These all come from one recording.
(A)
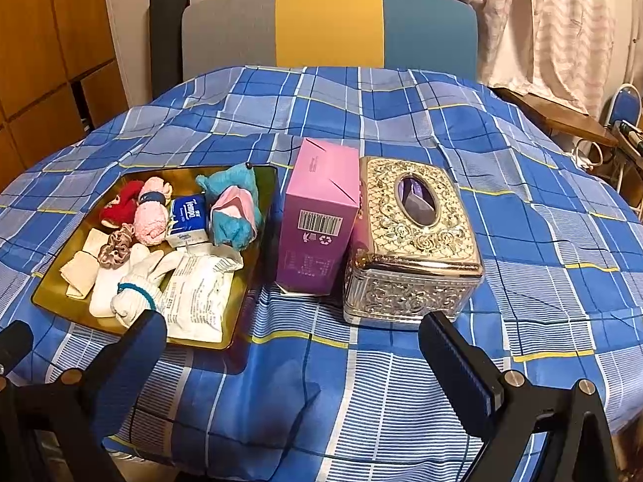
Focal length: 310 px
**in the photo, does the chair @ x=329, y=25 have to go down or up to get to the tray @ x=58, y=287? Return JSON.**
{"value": "down"}

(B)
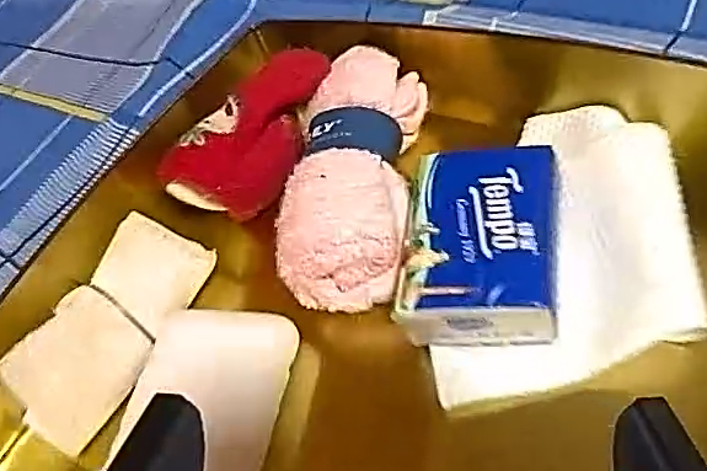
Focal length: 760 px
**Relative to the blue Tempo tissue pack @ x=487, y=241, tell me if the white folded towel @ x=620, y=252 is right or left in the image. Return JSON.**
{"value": "right"}

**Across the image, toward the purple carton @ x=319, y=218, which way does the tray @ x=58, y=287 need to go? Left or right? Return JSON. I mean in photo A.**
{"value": "right"}

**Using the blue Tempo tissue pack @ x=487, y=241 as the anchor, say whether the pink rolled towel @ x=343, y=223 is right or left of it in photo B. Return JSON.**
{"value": "left"}

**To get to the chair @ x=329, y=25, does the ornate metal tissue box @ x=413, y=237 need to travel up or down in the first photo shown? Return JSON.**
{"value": "up"}

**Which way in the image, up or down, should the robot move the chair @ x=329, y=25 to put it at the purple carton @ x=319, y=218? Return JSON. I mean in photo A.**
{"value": "down"}

